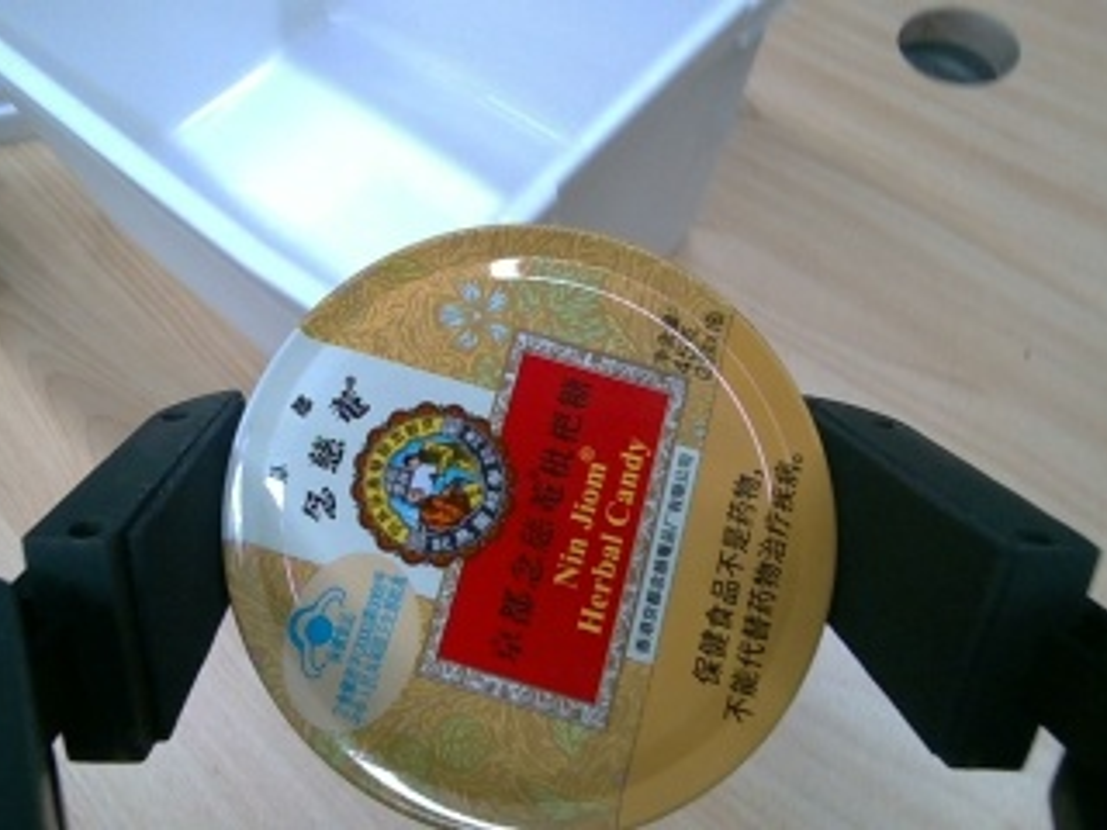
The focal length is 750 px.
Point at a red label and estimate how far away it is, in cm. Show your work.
Position in the image: (541, 589)
Endpoints: (516, 678), (603, 376)
Apparent size = √((603 - 516)² + (678 - 376)²) = 314 px
Actual size ≈ 3.4 cm
Depth = focal length · actual size / apparent size = 750 · 3.4 / 314 = 8.1 cm
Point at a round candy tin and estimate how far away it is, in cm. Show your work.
Position in the image: (531, 499)
Endpoints: (230, 527), (831, 527)
Apparent size = 831 - 230 = 601 px
Actual size ≈ 6.7 cm
Depth = focal length · actual size / apparent size = 750 · 6.7 / 601 = 8.4 cm
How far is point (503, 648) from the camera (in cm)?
8.0
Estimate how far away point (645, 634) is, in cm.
8.1
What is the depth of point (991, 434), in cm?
25.6
